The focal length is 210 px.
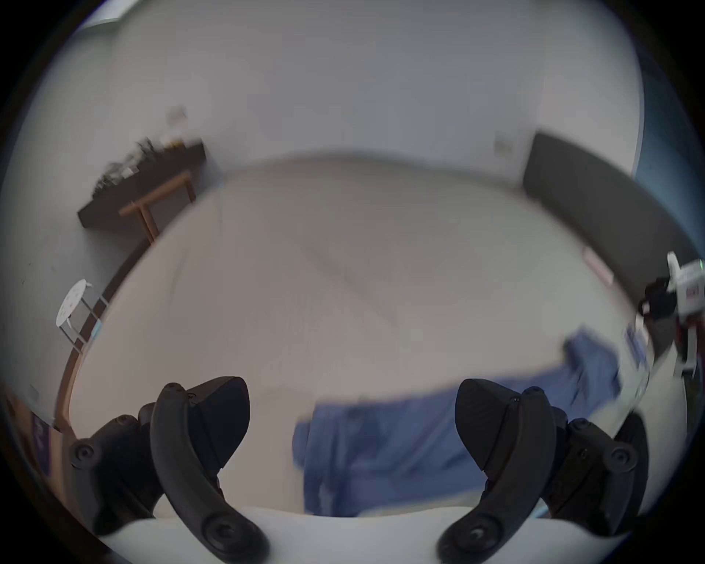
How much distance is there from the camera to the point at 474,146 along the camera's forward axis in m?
1.028

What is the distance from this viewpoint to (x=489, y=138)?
0.974 metres

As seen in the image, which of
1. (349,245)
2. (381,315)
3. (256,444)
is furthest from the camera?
(349,245)

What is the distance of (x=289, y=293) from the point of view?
380 millimetres

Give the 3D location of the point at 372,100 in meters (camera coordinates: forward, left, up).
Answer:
(0.867, -0.111, 1.021)

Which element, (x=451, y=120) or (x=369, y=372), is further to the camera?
(x=451, y=120)

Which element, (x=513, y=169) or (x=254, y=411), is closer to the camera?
(x=254, y=411)

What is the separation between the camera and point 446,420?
226 mm

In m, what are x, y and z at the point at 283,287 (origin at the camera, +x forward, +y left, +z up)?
(0.390, 0.134, -0.009)

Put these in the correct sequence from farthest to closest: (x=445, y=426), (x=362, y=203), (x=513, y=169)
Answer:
(x=513, y=169), (x=362, y=203), (x=445, y=426)

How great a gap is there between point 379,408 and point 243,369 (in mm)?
203

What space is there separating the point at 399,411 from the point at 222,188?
1.118m

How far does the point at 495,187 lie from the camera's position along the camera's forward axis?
1217 millimetres

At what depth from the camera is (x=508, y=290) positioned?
425mm

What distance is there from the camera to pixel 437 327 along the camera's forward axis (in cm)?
34.3

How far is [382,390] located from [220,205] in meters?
0.834

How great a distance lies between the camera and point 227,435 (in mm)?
62

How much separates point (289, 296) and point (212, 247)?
0.306 metres

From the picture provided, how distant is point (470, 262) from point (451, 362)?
305 mm

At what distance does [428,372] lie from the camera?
0.284 metres

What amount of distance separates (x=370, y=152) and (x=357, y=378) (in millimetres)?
1235

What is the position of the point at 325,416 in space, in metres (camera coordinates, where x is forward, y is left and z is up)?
(0.231, 0.036, -0.172)

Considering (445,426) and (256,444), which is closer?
(256,444)
